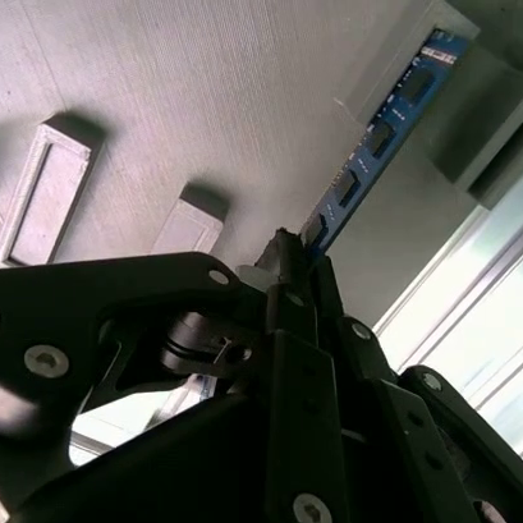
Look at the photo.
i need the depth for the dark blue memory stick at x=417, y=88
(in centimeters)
13.0 cm

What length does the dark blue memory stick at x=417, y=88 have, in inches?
2.7 in

